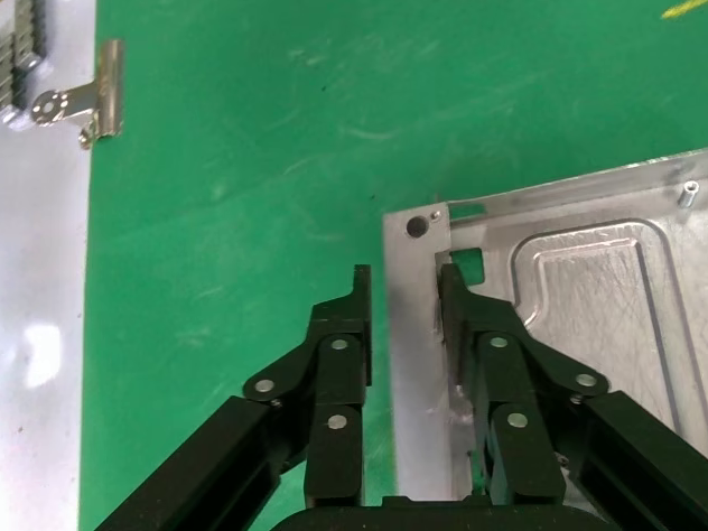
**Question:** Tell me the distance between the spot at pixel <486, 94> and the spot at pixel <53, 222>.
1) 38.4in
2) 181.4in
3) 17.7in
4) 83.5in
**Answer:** 3)

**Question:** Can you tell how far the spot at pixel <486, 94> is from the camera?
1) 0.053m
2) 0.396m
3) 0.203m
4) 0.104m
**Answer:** 3)

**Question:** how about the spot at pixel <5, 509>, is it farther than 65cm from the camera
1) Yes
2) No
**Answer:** 2)

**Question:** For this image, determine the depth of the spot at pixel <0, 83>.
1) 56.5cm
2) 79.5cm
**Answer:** 1)

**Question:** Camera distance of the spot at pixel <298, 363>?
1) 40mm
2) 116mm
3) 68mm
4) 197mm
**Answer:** 2)

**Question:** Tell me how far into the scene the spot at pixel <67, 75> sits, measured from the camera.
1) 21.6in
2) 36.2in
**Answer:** 1)

